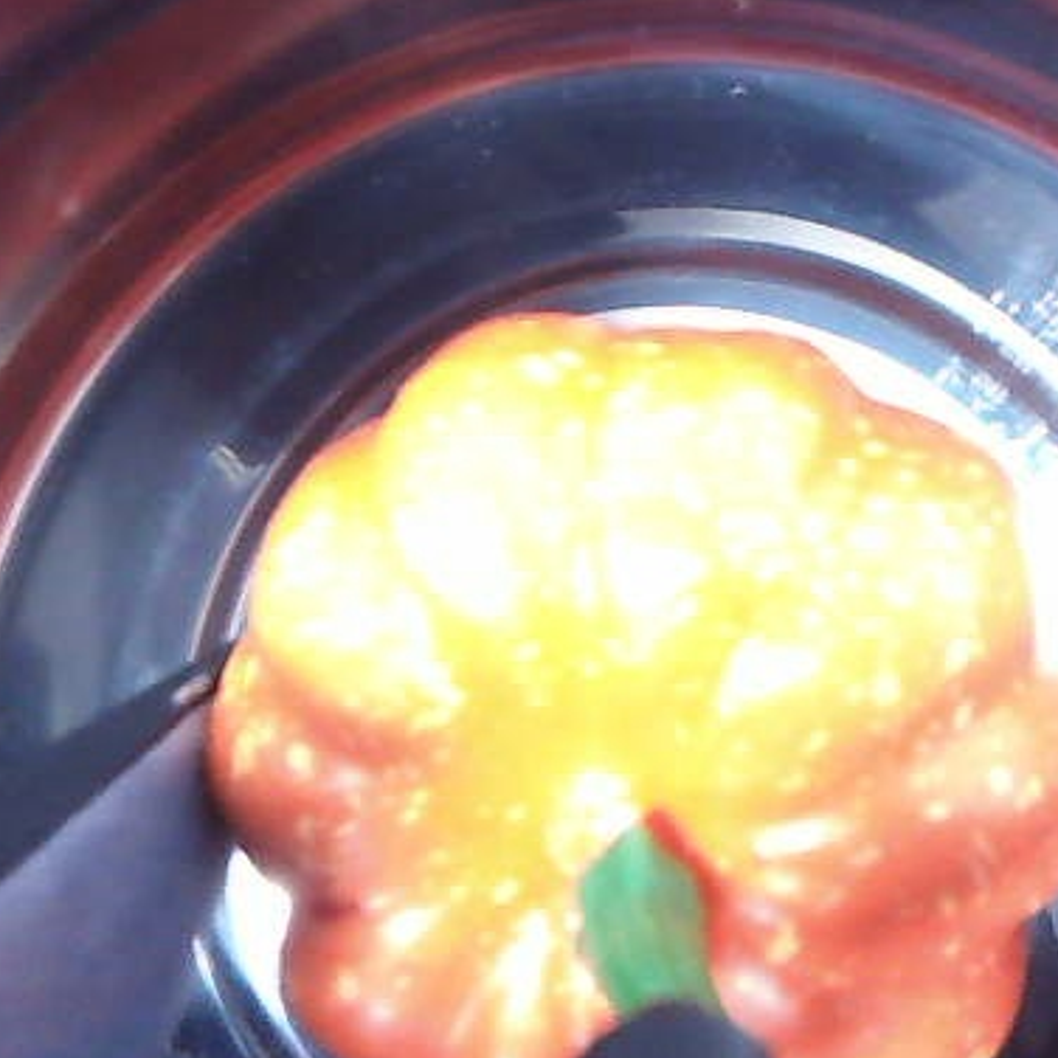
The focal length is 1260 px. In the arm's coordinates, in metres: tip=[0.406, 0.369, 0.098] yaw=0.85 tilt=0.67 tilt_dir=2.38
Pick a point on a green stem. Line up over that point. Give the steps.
Green stem: pixel (640, 893)
Going straight down, the gripper lands at: (651, 677)
Error right in the image ≈ -0.003 m
Error up in the image ≈ -0.020 m
Image right, in the arm's axes = (cos(yaw), sin(yaw)) = (cos(0.85), sin(0.85)) = (0.660, 0.751)
Image up, in the arm's axes = (-sin(yaw), cos(yaw)) = (-0.751, 0.660)
Move = error right · image right + error up · image up = -0.003 · (0.660, 0.751) + (-0.020) · (-0.751, 0.660) = (0.013, -0.015) m
New position = tip + move = (0.406, 0.369) + (0.013, -0.015) = (0.419, 0.354) m
Distance to move = √(0.013² + (-0.015)²) = 0.01985 m
Lined up before moving (within 0.02 m)? 0.01985 < 0.02, so yes
